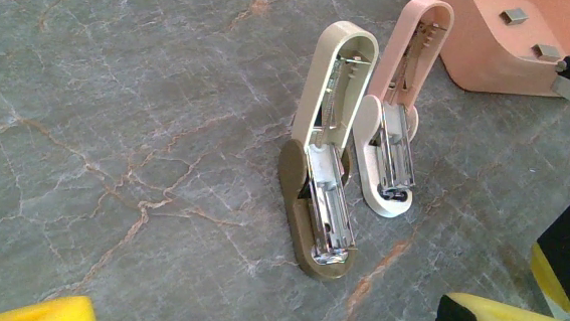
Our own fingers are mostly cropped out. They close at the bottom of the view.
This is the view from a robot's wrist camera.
**Which way, and how far, should the hand shift sideways to be centered on the salmon-pink tray located at 486,27? I need it in m. A rough figure will do.**
0.14 metres to the right

**How far must the jaws travel forward to reach the level of the salmon-pink tray located at 486,27? I need it in m. A rough figure will do.**
Roughly 0.20 metres

